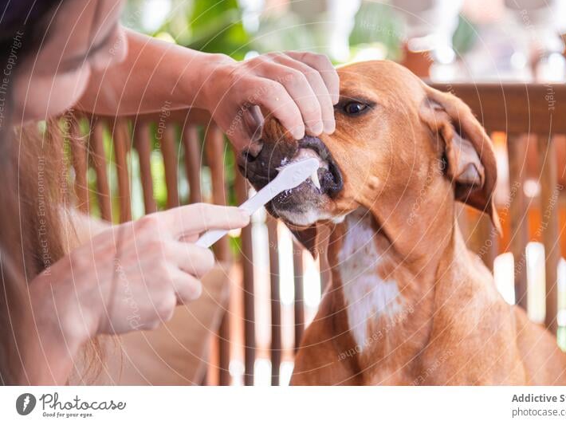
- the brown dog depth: 33 inches.
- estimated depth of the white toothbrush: 31 inches.
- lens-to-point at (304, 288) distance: 34 inches.
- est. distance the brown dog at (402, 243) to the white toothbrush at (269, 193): 5 inches.
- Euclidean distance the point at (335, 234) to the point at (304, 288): 3 inches.
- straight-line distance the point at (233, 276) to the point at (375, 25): 10 inches.
